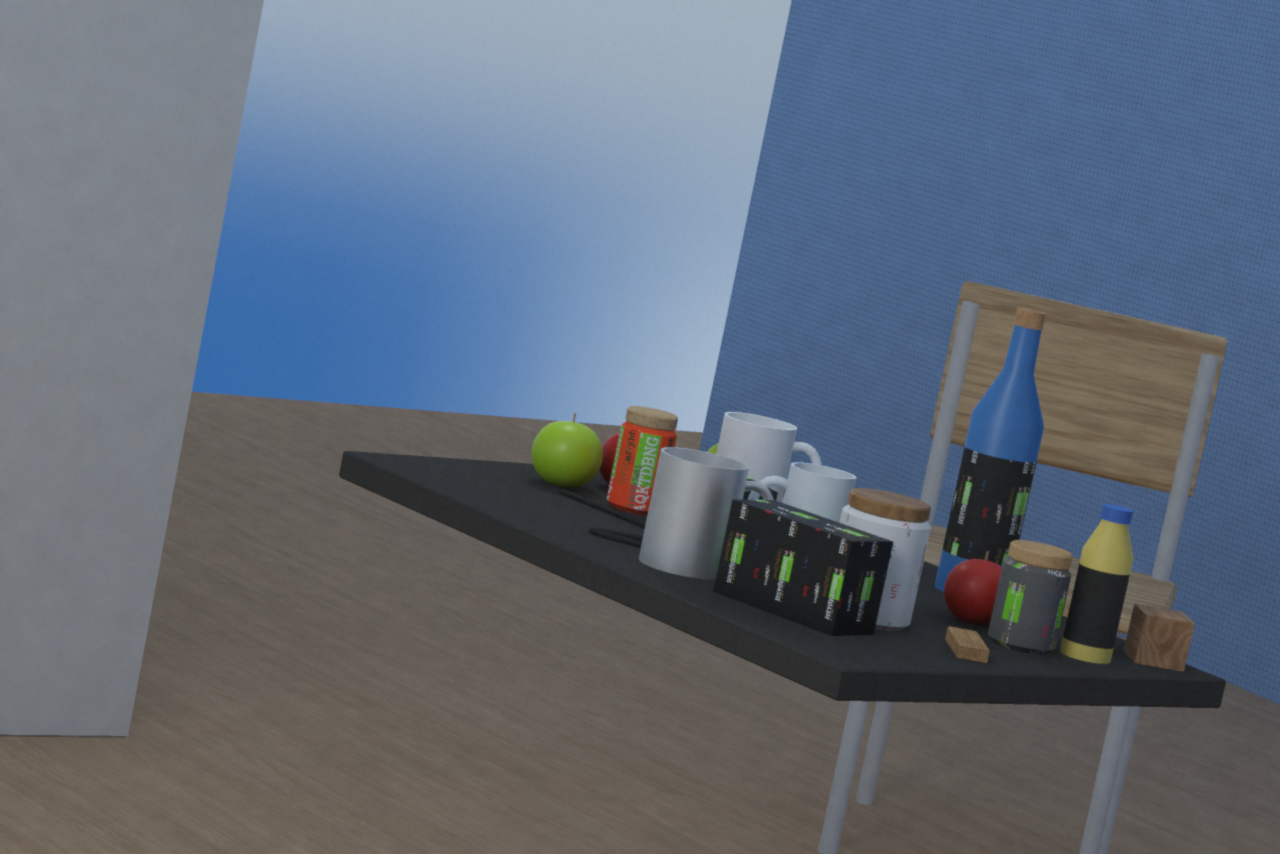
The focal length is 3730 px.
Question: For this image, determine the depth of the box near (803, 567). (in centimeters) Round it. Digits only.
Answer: 352

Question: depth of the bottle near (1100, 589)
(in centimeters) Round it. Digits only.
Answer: 362

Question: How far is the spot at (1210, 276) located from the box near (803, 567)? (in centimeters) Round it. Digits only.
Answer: 441

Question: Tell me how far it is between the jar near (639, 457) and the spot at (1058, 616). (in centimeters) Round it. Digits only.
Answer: 54

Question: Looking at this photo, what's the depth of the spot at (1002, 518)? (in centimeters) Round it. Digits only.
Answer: 383

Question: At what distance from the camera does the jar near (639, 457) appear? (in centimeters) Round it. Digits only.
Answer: 393

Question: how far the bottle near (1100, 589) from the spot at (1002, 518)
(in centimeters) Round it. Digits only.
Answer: 23

